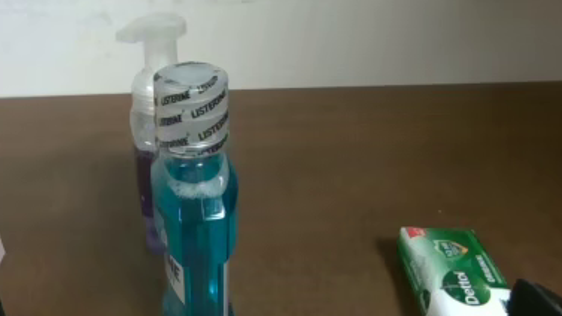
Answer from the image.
Input: how far away is the surface at (222, 78) from the camera in this shot
(in millimeters) A rough figure will do.
Output: 197
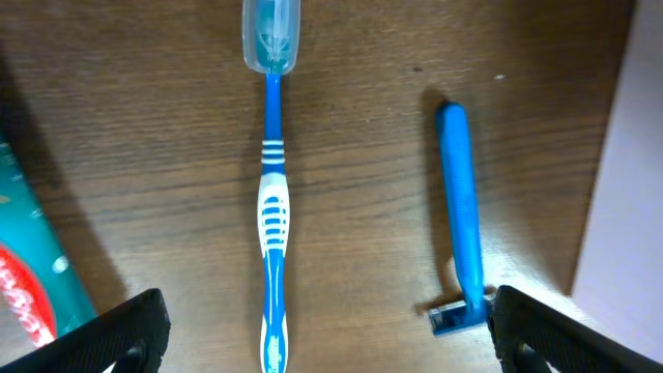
Input: how far away is the surface at (639, 48) from the camera in this shot
(in millimeters) A rough figure will do.
Output: 138
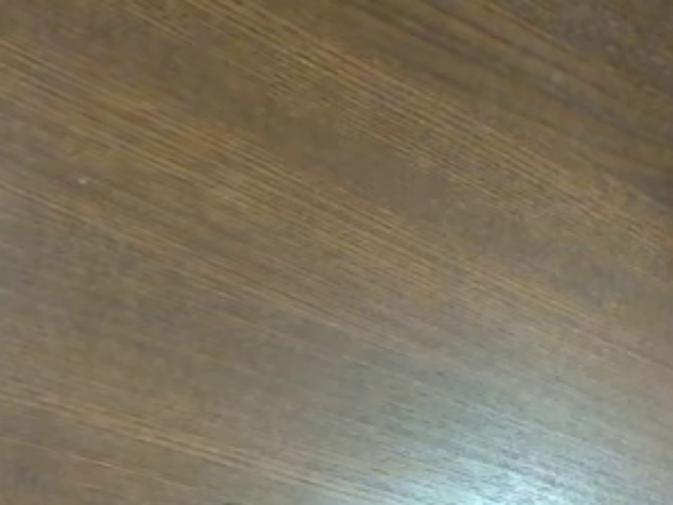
Input: how far away is the surface at (66, 146) from the camera in this shot
(in millimeters) A rough figure will do.
Output: 256
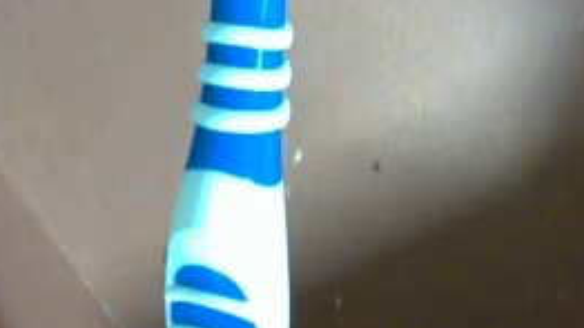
Input: how far away is the surface at (482, 297) from the camera in this shot
(in millimeters) A rough figure will do.
Output: 191
